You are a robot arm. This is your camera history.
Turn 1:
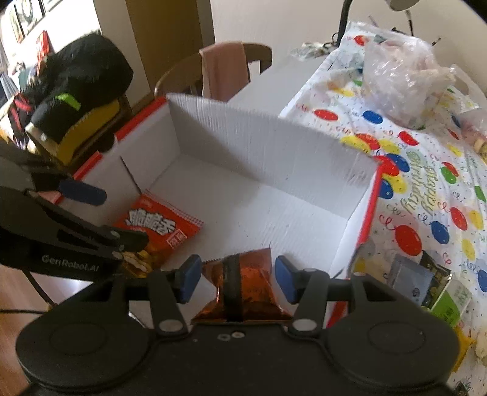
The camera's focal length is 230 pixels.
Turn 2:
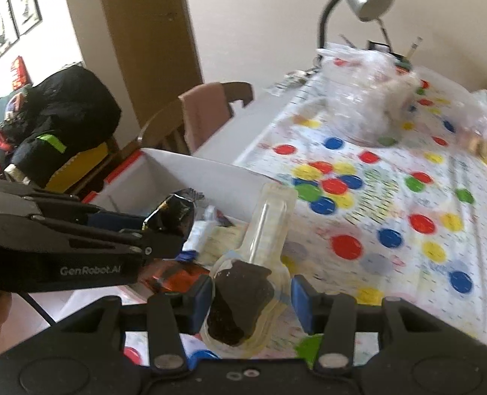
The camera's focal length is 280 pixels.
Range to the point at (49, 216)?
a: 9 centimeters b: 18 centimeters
b
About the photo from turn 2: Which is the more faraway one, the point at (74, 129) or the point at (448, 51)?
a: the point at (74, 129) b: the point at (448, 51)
a
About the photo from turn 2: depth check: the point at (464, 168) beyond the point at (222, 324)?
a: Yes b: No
a
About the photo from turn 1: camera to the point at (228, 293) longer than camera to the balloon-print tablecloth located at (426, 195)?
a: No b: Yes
a
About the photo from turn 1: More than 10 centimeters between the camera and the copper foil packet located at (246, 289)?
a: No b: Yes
b
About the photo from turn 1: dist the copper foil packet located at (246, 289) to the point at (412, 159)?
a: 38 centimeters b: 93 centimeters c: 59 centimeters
a
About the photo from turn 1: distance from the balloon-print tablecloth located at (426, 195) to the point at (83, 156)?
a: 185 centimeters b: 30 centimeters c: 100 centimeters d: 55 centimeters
a
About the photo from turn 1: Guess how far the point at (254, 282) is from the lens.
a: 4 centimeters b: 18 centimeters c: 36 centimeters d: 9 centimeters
b
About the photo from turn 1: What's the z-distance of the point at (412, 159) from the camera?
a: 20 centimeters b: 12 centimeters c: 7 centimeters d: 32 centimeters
d
